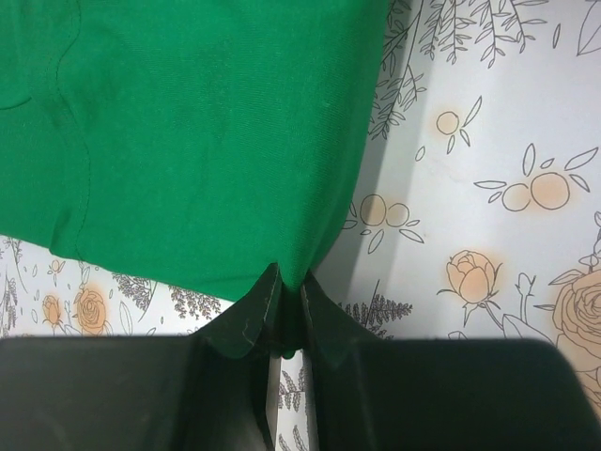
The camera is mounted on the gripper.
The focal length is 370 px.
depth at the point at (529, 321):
126 millimeters
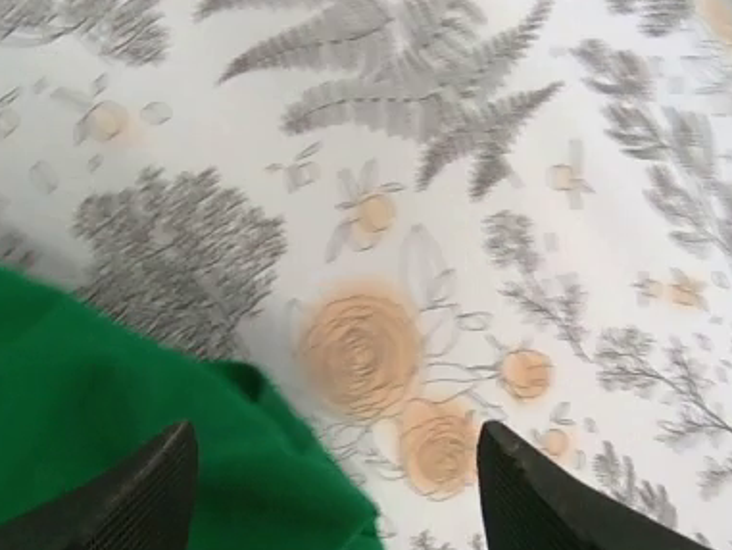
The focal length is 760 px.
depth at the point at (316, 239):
225 millimeters
